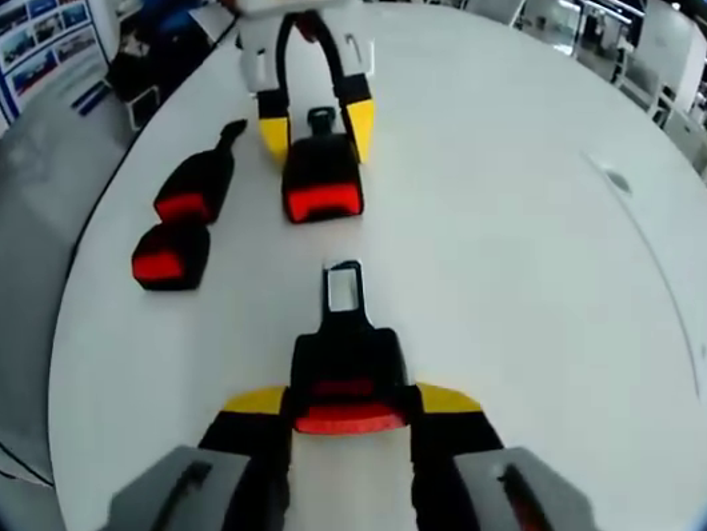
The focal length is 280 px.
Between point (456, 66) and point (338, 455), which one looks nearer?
point (338, 455)

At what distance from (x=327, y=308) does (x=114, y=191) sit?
1.040 feet

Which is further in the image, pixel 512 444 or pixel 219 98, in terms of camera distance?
pixel 219 98

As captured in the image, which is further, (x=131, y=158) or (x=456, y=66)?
(x=456, y=66)

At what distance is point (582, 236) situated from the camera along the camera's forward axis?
0.555 feet

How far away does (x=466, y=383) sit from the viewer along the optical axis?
0.417 ft

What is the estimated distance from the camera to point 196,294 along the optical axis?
0.163 m

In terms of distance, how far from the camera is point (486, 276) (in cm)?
15.8

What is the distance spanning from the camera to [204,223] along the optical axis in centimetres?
18.3

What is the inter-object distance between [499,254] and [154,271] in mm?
222

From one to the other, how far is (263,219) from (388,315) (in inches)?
4.35

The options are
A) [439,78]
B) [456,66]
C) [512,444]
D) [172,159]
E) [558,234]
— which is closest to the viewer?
[512,444]

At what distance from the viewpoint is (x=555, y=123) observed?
0.859 ft

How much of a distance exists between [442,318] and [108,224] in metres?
0.321

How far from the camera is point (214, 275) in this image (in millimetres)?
170

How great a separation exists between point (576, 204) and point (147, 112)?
213.4 centimetres

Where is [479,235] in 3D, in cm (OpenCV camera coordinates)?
(8.4, -2.0, 17.4)

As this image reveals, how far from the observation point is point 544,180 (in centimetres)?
20.2

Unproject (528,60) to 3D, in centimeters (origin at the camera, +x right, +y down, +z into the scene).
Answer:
(41.9, -47.6, 43.1)

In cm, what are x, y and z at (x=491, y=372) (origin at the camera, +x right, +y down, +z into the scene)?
(7.3, 5.6, 12.9)

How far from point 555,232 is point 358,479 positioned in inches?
8.12

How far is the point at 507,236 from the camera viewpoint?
0.566 ft

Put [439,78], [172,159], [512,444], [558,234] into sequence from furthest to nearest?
[439,78], [172,159], [558,234], [512,444]
